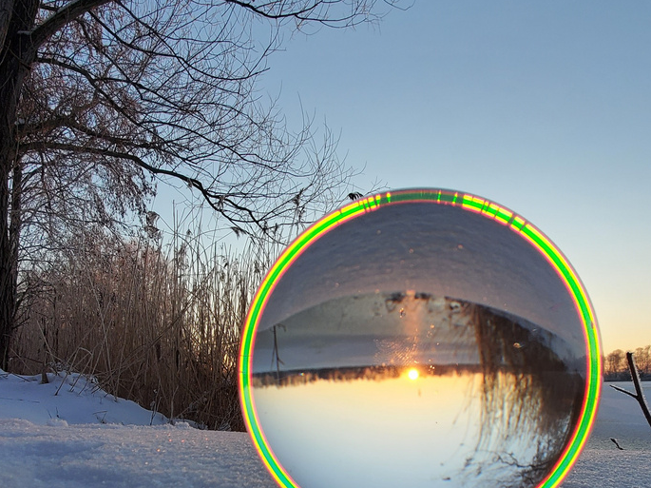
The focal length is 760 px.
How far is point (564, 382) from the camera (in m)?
0.169
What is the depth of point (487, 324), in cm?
16.7
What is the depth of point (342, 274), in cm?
17.2
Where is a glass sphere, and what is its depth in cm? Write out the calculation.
Position in the image: (419, 367)
Edges: (256, 444), (585, 294)
Apparent size = √((585 - 256)² + (444 - 294)²) = 362 px
Real size ≈ 8.0 cm
Depth = focal length · real size / apparent size = 760 · 8.0 / 362 = 16.8 cm
